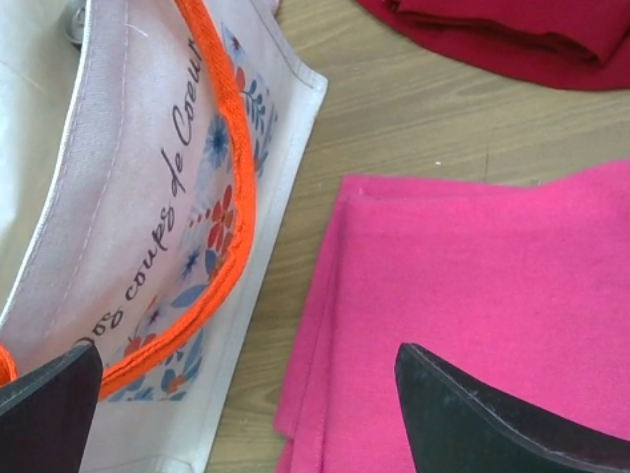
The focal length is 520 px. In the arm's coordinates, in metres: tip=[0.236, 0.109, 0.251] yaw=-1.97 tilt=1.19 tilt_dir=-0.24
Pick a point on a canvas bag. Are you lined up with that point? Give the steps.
Canvas bag: pixel (163, 172)
Going straight down, the gripper lands at: (375, 403)
Error right in the picture ~ -0.063 m
Error up in the picture ~ 0.098 m
Picture right, in the arm's axes = (cos(yaw), sin(yaw)) = (cos(-1.97), sin(-1.97)) = (-0.389, -0.921)
Picture up, in the arm's axes = (-sin(yaw), cos(yaw)) = (0.921, -0.389)
Move = error right * picture right + error up * picture up = -0.063 * (-0.389, -0.921) + 0.098 * (0.921, -0.389) = (0.115, 0.020) m
New position = tip + move = (0.236, 0.109) + (0.115, 0.020) = (0.351, 0.129) m
Distance to move = sqrt(0.115**2 + 0.020**2) = 0.117 m
Lined up (within 0.02 m)? 0.117 >= 0.02, so no
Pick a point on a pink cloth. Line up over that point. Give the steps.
Pink cloth: pixel (548, 289)
Going straight down, the gripper lands at: (375, 403)
Error right in the picture ~ 0.109 m
Error up in the picture ~ 0.064 m
Picture right, in the arm's axes = (cos(yaw), sin(yaw)) = (cos(-1.97), sin(-1.97)) = (-0.389, -0.921)
Picture up, in the arm's axes = (-sin(yaw), cos(yaw)) = (0.921, -0.389)
Move = error right * picture right + error up * picture up = 0.109 * (-0.389, -0.921) + 0.064 * (0.921, -0.389) = (0.017, -0.125) m
New position = tip + move = (0.236, 0.109) + (0.017, -0.125) = (0.253, -0.016) m
Distance to move = sqrt(0.017**2 + (-0.125)**2) = 0.126 m
Already lined up (within 0.02 m)? 0.126 >= 0.02, so no
